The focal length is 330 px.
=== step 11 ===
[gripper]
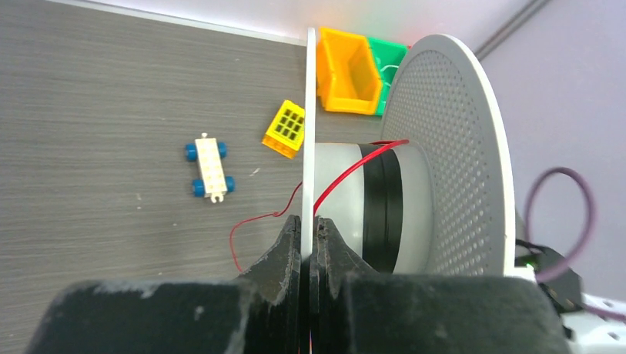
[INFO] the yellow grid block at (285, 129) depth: 0.614 m
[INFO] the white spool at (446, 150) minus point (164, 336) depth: 0.123 m
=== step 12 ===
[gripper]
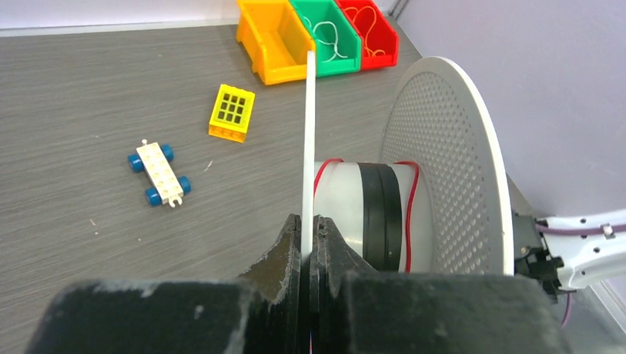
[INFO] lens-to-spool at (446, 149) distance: 0.151 m
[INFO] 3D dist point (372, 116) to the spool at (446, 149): 0.624 m
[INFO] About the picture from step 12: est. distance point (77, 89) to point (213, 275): 0.385 m
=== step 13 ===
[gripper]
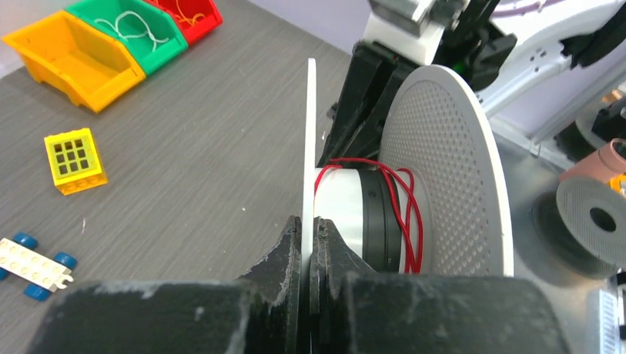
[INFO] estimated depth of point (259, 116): 0.688 m
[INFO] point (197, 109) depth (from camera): 0.666 m
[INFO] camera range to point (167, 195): 0.559 m
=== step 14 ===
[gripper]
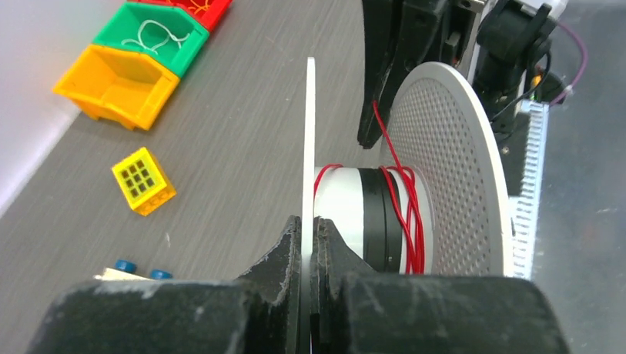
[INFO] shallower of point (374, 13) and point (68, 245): Point (374, 13)
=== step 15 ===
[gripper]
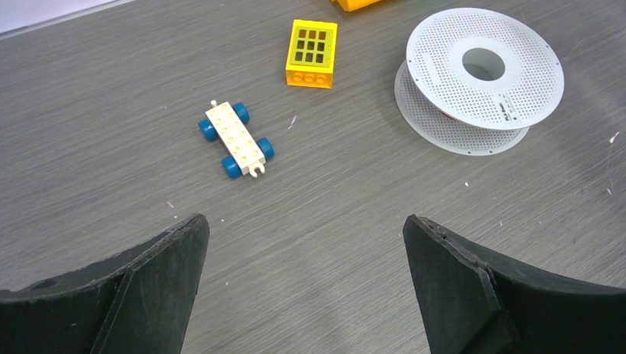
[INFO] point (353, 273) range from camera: 0.372 m
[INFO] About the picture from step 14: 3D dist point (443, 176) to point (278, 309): 0.124 m
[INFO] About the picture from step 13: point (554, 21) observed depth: 0.374 m
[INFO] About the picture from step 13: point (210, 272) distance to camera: 0.508 m
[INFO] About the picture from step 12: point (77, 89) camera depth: 0.555 m
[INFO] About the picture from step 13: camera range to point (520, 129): 0.825 m
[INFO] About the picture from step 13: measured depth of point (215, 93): 0.697 m
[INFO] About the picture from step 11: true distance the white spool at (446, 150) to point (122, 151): 0.506 m
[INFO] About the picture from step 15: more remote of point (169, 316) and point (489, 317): Point (169, 316)
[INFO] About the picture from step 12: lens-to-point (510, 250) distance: 0.104 m
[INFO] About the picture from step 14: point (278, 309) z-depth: 0.043 m
